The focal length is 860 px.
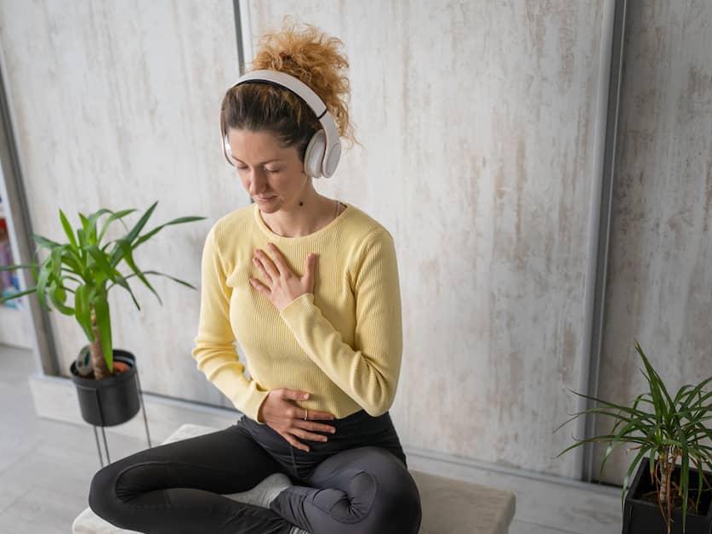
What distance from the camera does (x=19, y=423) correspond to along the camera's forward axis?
9.19 feet

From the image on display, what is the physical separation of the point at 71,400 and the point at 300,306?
1430mm

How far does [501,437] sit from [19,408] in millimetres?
1625

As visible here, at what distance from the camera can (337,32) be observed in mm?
2019

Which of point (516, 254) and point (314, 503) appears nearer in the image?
point (314, 503)

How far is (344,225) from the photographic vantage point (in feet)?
5.51

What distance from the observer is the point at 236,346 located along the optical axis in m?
2.43

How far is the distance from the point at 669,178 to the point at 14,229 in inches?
73.6

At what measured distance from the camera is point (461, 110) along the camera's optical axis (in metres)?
1.96

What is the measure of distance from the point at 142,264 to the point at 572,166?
130cm

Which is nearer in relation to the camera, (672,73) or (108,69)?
(672,73)

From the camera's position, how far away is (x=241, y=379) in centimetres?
184

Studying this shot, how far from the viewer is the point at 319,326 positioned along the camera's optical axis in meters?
1.64

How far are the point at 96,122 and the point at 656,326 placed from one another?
5.15ft

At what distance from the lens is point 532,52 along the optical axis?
186cm

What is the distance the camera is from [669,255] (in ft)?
6.29

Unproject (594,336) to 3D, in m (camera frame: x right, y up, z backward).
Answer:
(0.57, -0.17, -2.05)

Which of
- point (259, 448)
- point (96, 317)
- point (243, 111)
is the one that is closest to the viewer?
point (243, 111)

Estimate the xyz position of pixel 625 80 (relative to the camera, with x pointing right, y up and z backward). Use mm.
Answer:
(572, 396, -1817)

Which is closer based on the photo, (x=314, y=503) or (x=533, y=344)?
(x=314, y=503)

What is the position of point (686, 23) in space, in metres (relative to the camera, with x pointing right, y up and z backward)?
(0.67, 0.49, -1.73)

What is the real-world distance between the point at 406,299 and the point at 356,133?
446 millimetres

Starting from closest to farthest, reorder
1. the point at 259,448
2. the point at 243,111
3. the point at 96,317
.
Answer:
the point at 243,111 → the point at 259,448 → the point at 96,317
